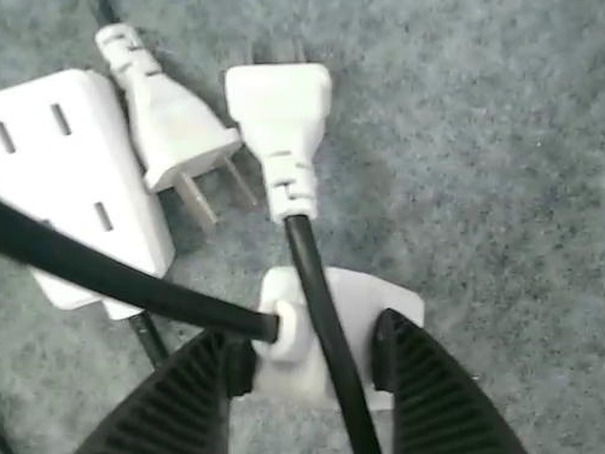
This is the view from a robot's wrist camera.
Query: what's the real distance the spot at [489, 382] to the spot at [395, 202]
Result: Measured point to point, the spot at [489, 382] and the spot at [395, 202] are 5.1 centimetres apart.
Query: Camera-to-spot at [395, 202] range?
Result: Seen from the camera, the spot at [395, 202] lies at a depth of 12.4 centimetres.
Query: Estimate depth: the spot at [572, 263].
Result: The spot at [572, 263] lies at roughly 12.8 centimetres from the camera.
Query: Estimate depth: the spot at [570, 331].
Result: The photo places the spot at [570, 331] at a depth of 13.1 centimetres.
Query: How far away from the viewer does the spot at [18, 178] sit?
Result: The spot at [18, 178] lies at roughly 11.4 centimetres from the camera.
Query: Estimate the camera's range to the spot at [489, 382].
Result: From the look of it, the spot at [489, 382] is 13.2 centimetres from the camera.
